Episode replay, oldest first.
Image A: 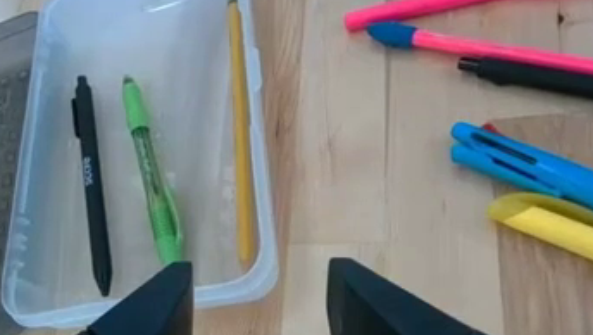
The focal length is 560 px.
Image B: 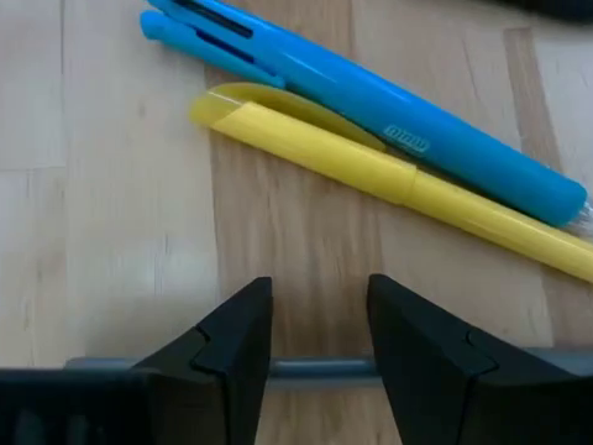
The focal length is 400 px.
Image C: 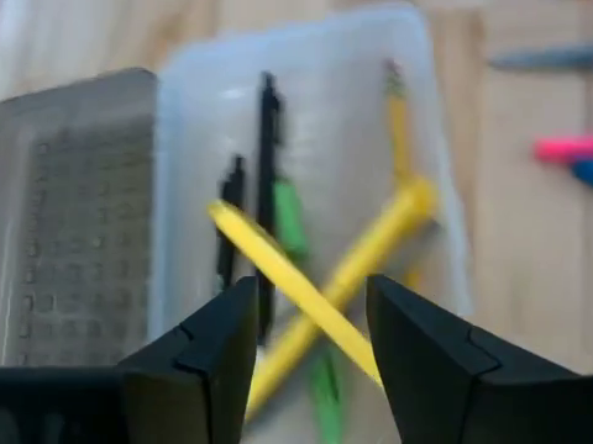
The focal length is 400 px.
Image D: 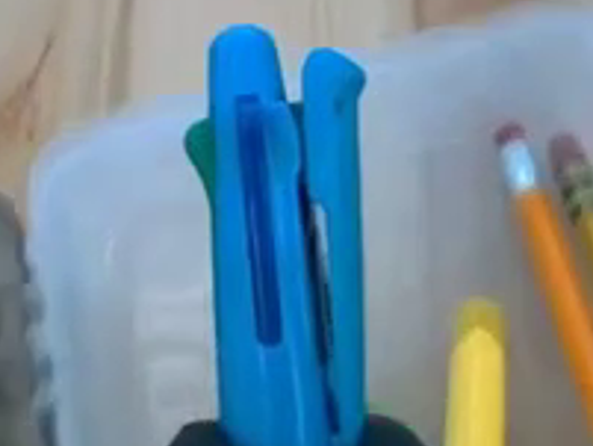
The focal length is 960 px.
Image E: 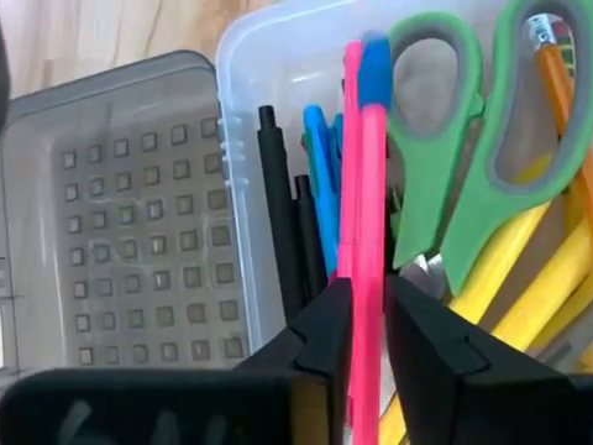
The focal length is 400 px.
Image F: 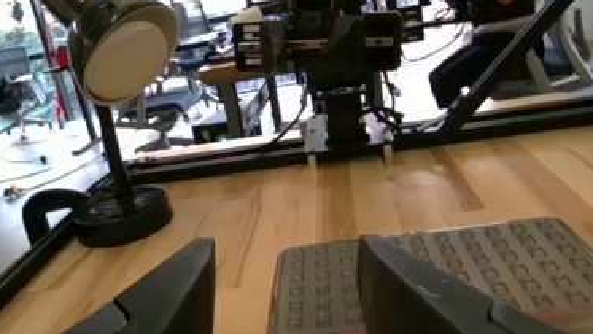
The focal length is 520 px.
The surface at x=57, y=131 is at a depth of 172.3 in.
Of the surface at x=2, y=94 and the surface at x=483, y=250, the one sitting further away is the surface at x=2, y=94.
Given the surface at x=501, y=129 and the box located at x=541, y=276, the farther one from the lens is the surface at x=501, y=129.
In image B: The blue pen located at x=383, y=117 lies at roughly 4.2 in from the camera.
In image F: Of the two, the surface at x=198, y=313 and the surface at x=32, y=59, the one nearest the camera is the surface at x=198, y=313.
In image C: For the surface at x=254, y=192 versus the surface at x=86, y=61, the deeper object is the surface at x=86, y=61.
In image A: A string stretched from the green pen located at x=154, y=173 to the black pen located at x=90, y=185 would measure 1.5 in.
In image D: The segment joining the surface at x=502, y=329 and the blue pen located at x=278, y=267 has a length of 4.7 in.
